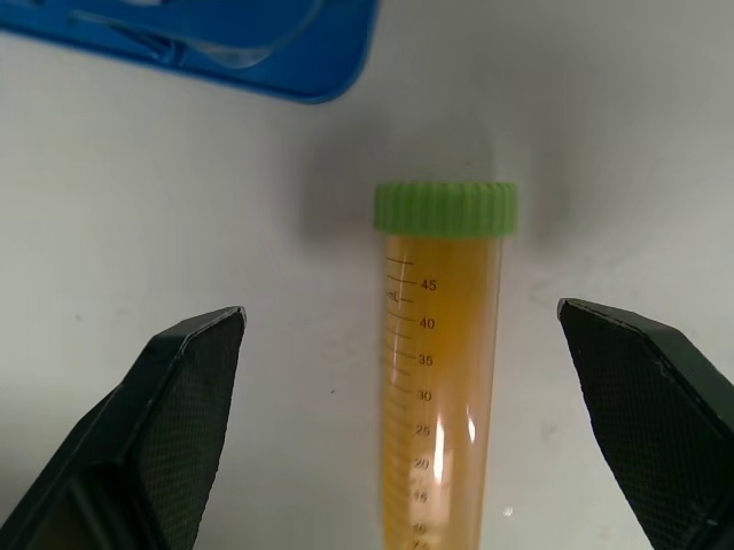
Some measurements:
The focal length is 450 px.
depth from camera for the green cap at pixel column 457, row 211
about 10.1 centimetres
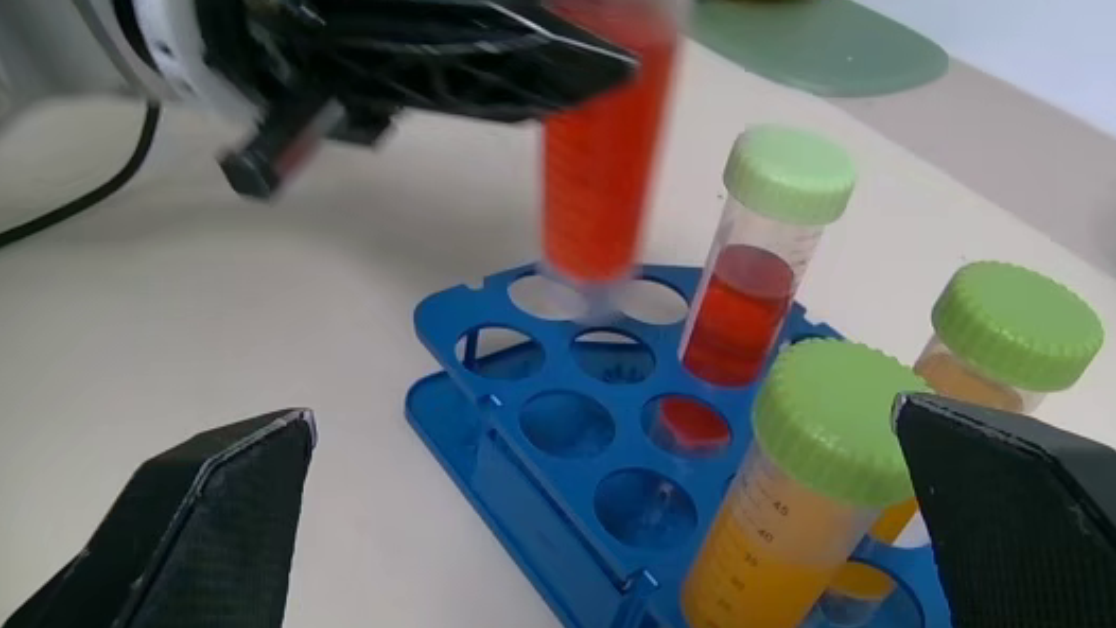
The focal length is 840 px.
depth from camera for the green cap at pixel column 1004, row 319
about 18.4 centimetres
